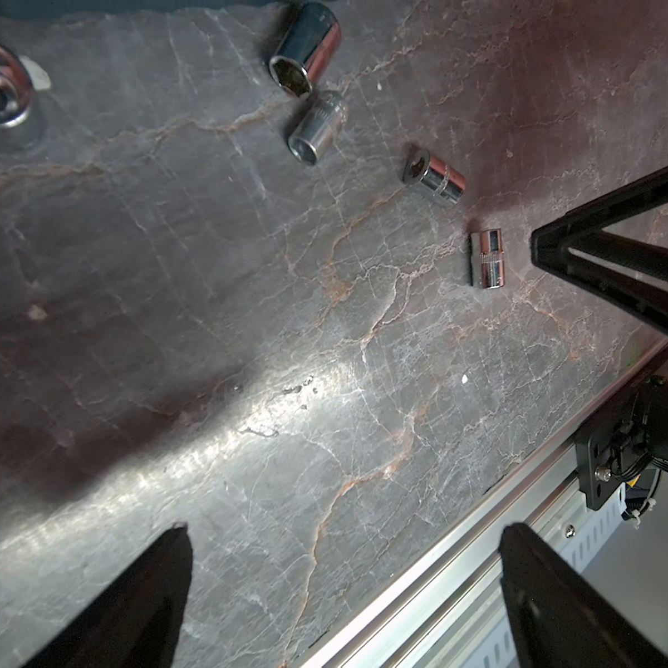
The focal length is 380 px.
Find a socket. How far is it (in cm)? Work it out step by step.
Pixel: (487, 259)
Edges: (485, 230), (488, 288)
Size in pixels = √((488 - 485)² + (288 - 230)²) = 58 px
Physical size ≈ 3.0 cm
Distance from the camera = focal length · physical size / size in pixels = 380 · 3.0 / 58 = 19.7 cm
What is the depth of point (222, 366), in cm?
14.5
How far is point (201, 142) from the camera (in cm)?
13.2
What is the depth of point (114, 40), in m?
0.117
